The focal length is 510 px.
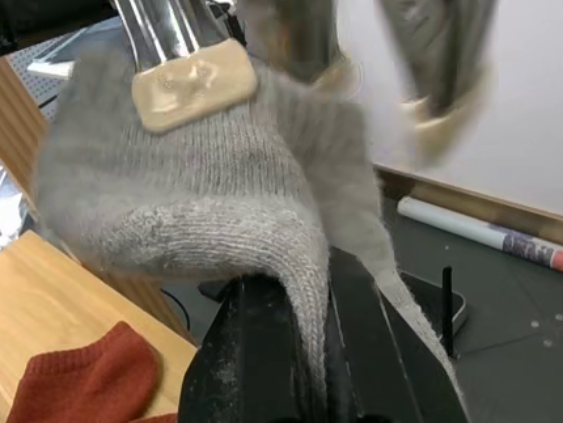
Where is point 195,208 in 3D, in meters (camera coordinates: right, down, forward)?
(-0.013, 0.000, 0.079)

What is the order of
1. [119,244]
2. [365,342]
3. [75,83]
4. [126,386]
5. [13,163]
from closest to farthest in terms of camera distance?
[365,342]
[119,244]
[75,83]
[126,386]
[13,163]

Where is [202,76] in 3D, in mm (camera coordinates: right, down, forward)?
(-14, -24, 91)

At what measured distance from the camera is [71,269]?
434 millimetres

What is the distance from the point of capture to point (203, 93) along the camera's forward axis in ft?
0.298

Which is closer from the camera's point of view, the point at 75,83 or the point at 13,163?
the point at 75,83

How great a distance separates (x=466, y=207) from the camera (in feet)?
3.753

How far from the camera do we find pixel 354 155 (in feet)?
0.391

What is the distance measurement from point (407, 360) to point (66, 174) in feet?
0.239

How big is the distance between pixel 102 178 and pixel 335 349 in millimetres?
55

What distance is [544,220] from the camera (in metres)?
1.025

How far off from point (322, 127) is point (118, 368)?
257mm

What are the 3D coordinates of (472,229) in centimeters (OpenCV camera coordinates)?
(39.7, 3.8, 109.9)

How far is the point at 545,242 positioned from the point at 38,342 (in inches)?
37.18

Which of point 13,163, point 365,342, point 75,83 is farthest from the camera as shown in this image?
point 13,163

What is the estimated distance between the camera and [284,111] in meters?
0.101

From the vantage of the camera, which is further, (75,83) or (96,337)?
(96,337)

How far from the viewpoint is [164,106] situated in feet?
0.298

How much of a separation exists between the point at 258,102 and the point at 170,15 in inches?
0.87

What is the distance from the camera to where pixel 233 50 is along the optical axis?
0.093 m

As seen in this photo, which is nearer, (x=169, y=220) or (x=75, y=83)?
(x=169, y=220)

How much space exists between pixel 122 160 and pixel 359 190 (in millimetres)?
55

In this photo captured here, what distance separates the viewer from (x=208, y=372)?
62mm
